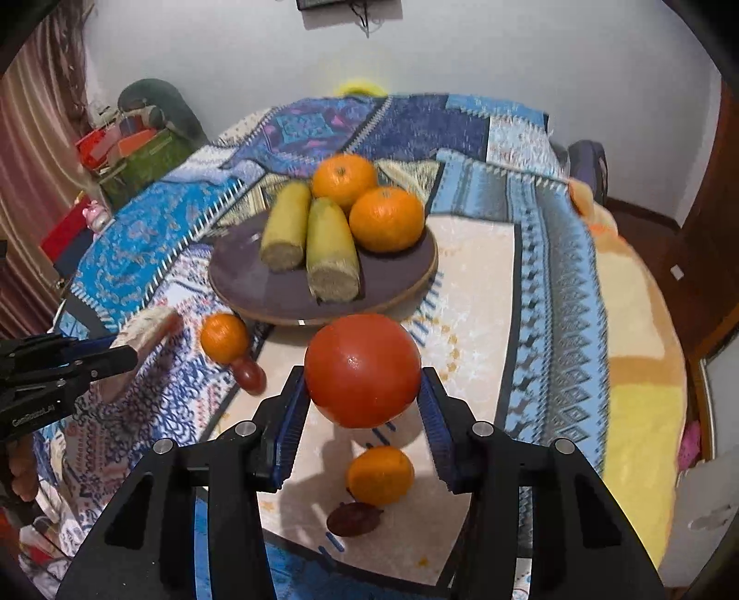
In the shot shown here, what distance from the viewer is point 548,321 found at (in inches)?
7.03

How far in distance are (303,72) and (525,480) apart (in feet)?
4.724

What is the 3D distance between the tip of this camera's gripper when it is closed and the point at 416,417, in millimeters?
54

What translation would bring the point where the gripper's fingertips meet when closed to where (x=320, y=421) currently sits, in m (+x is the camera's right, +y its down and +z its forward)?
(-0.026, 0.034, 0.033)

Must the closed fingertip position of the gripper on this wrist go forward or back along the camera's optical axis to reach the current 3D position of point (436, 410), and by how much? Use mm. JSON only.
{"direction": "back", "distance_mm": 40}

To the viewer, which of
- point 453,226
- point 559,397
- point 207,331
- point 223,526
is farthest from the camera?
point 453,226

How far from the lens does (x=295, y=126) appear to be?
42.3cm

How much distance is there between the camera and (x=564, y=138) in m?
0.924

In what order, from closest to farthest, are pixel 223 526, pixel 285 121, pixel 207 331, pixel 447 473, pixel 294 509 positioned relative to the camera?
pixel 223 526, pixel 447 473, pixel 294 509, pixel 207 331, pixel 285 121

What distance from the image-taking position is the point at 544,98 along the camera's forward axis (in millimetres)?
806

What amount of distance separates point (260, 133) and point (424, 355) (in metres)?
0.461

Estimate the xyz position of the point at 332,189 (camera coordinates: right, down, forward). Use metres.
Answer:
(-0.027, -0.110, 0.252)

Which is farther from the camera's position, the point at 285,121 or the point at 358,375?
the point at 285,121

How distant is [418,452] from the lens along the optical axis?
0.147 metres

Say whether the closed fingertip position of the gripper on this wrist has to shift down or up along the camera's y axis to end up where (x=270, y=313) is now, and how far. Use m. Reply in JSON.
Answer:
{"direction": "up", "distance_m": 0.031}

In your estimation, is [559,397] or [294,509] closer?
[294,509]

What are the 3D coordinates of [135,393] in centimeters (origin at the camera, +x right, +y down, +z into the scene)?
(-19.4, 7.5, 17.9)

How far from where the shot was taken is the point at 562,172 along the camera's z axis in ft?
0.976

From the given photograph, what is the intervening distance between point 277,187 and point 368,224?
0.198 meters

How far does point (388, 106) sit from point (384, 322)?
1.701ft

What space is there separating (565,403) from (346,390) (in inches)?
5.86

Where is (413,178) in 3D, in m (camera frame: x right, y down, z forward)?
(0.063, -0.152, 0.316)

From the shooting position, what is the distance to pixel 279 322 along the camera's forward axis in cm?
17.3

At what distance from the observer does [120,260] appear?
277 mm

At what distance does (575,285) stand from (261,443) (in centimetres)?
24.7

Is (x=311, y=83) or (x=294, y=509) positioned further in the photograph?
(x=311, y=83)

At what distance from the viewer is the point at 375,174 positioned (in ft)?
0.861
